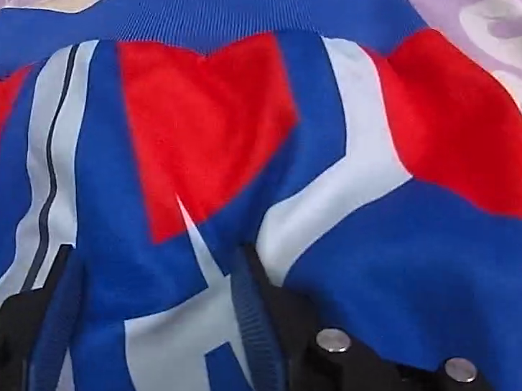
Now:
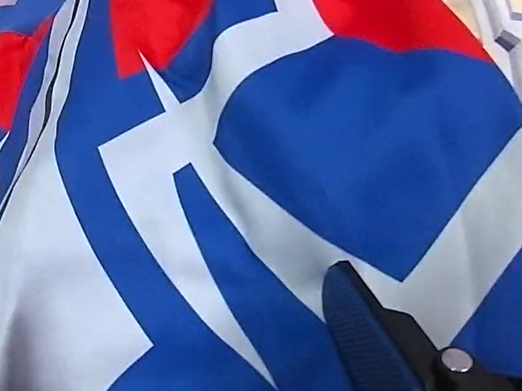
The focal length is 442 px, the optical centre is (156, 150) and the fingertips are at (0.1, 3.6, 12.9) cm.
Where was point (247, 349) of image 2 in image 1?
out of view
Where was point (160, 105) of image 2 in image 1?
[200, 278]
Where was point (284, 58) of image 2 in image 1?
[358, 212]
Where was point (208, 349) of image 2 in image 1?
out of view
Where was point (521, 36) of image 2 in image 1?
out of view
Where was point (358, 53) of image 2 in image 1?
[445, 212]
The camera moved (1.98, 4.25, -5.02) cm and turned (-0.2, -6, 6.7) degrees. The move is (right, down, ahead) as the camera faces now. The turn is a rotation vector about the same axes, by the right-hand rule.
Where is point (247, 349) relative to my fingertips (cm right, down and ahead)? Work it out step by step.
In image 1: out of view, so can't triangulate
Estimated depth ≈ 11.2 cm
Right of the camera ≈ 2.5 cm
Down from the camera ≈ 5.5 cm
From the fingertips = (right, down, depth) − fingertips = (2.5, 5.5, 11.2) − (0.1, 3.6, 12.9) = (2.4, 1.9, -1.7) cm
Between the fingers? maybe
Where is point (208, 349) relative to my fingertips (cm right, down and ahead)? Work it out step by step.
In image 1: out of view, so can't triangulate
Estimated depth ≈ 11.5 cm
Right of the camera ≈ 1.5 cm
Down from the camera ≈ 5.6 cm
From the fingertips = (right, down, depth) − fingertips = (1.5, 5.6, 11.5) − (0.1, 3.6, 12.9) = (1.4, 2.0, -1.4) cm
Between the fingers? maybe
